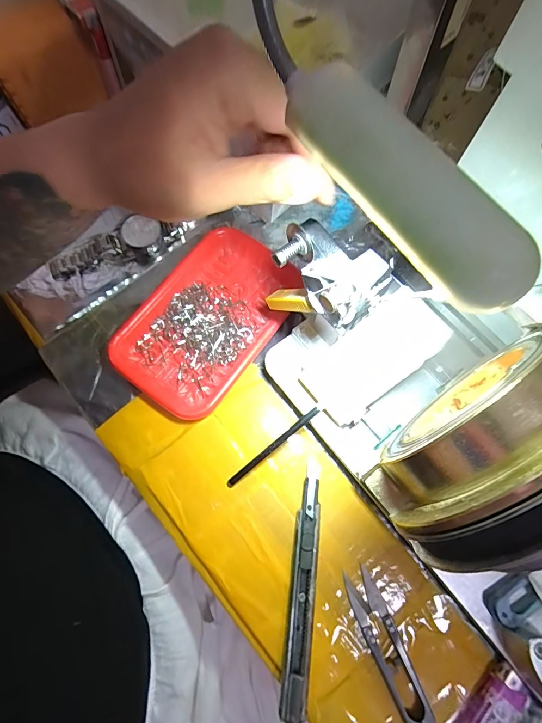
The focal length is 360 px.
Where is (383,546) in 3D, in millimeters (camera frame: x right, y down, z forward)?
(86, 141, 270)

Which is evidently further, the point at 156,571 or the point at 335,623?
the point at 156,571

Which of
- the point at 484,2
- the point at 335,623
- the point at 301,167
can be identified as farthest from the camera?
the point at 484,2

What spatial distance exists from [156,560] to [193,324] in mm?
215

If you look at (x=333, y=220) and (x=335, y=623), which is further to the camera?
(x=333, y=220)

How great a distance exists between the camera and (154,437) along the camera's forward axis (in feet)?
0.96

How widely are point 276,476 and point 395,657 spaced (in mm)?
146

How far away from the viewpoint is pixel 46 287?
35.4 centimetres

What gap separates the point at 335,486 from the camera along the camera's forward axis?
280 mm

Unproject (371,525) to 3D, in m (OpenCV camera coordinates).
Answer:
(0.078, 0.127, 0.275)

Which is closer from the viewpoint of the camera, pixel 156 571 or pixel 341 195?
pixel 156 571

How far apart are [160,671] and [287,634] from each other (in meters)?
0.15

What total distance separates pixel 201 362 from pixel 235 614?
0.20 m

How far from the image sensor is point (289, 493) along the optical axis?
0.28 m

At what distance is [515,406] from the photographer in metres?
0.11

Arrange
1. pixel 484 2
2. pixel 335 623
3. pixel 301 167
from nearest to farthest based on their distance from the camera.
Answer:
pixel 301 167, pixel 335 623, pixel 484 2

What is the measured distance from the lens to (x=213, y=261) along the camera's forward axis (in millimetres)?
350

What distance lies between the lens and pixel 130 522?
0.32 meters

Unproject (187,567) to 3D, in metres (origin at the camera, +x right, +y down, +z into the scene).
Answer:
(-0.078, 0.192, 0.334)

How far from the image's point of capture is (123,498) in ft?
1.08

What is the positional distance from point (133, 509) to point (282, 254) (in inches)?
10.62

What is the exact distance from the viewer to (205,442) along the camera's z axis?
28.6 cm

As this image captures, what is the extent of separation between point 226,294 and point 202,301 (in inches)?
0.93
